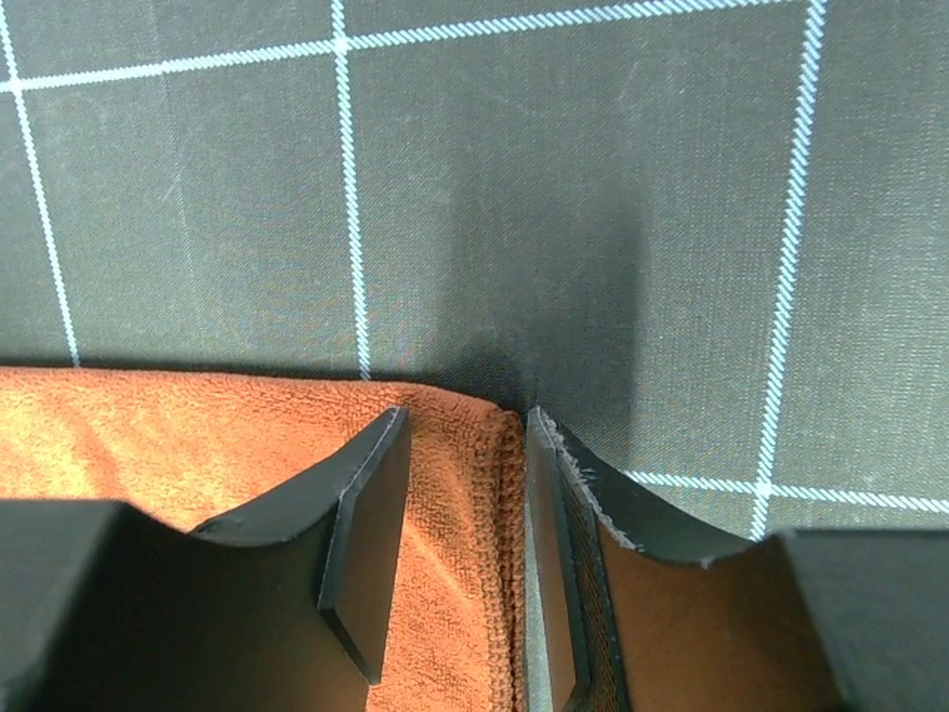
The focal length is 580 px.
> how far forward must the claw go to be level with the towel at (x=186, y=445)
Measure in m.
The towel at (x=186, y=445) is 0.011m ahead.
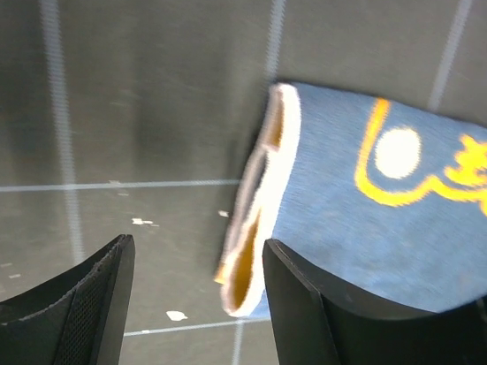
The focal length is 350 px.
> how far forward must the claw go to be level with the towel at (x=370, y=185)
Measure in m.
The towel at (x=370, y=185) is 0.055m ahead.
